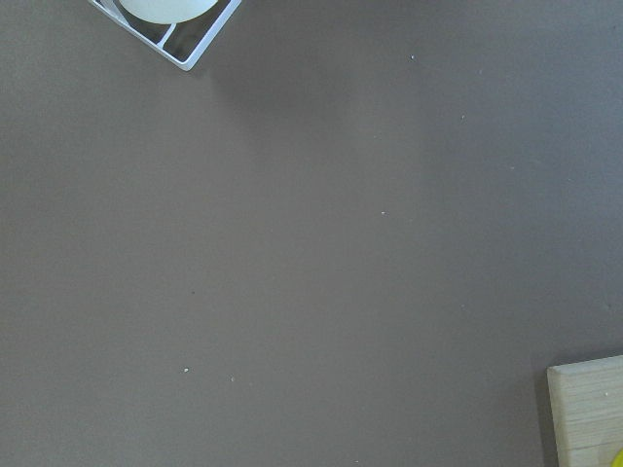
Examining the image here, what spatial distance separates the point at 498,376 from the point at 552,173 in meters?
0.177

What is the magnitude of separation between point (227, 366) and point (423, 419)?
16.7cm

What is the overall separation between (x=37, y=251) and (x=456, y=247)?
0.339m

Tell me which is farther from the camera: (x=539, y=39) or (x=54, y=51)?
(x=539, y=39)

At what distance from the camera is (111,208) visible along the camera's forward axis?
0.363 metres

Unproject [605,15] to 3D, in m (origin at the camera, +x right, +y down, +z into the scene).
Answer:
(0.256, -0.193, 0.391)

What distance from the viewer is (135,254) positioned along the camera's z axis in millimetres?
363

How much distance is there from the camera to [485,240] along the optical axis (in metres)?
0.380

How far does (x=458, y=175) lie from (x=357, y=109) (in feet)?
0.330

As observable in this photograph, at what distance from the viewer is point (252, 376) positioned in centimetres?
36.6

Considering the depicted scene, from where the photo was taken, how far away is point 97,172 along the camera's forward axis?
36.3 centimetres

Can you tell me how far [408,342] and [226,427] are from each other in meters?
0.162

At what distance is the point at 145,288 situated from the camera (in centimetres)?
36.3

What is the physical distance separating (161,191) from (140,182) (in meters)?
0.018

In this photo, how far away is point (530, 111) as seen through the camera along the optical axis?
385 mm

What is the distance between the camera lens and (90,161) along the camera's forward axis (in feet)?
1.191

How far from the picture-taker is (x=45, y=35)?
1.192 feet

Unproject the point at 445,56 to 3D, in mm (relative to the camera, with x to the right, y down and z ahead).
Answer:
(112, -151, 382)

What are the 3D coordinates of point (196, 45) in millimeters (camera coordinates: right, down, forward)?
(-94, -155, 367)
